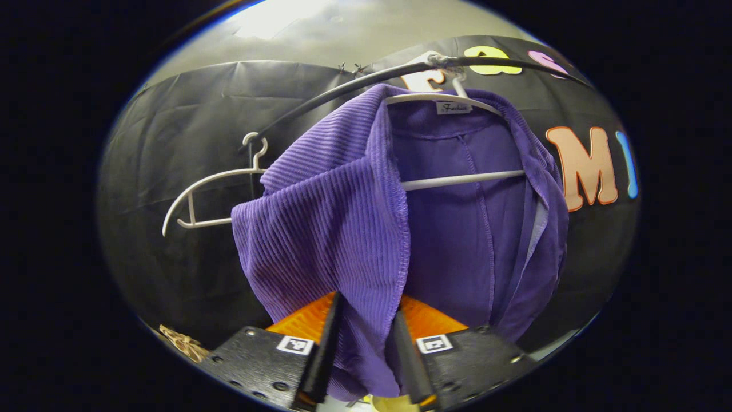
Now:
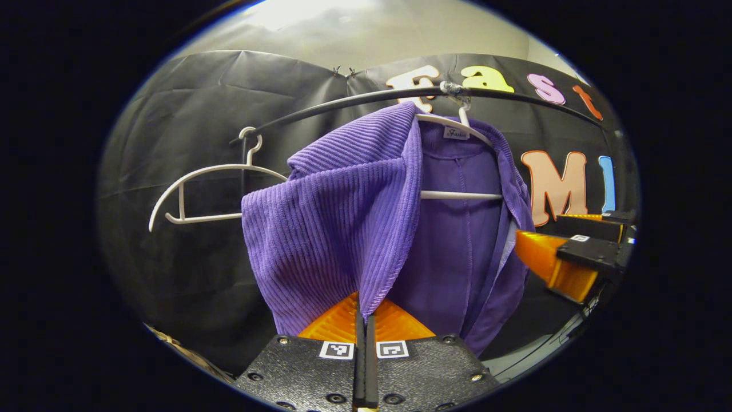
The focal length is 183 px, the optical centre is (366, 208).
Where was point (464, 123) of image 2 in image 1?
[461, 95]
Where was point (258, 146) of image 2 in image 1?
[264, 149]
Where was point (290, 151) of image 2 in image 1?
hidden
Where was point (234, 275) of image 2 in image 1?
hidden
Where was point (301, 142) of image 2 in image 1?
hidden
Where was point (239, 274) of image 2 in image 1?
hidden
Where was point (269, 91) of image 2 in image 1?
[276, 97]
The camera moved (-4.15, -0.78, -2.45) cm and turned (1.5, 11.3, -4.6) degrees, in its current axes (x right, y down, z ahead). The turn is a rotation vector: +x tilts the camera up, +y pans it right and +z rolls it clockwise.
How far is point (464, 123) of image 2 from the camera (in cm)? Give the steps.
In image 1: (461, 95)
Lens distortion: too large to triangulate
Estimated depth ≈ 18.0 cm
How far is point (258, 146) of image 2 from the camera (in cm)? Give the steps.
In image 1: (264, 149)
Lens distortion: too large to triangulate
Estimated depth ≈ 29.9 cm
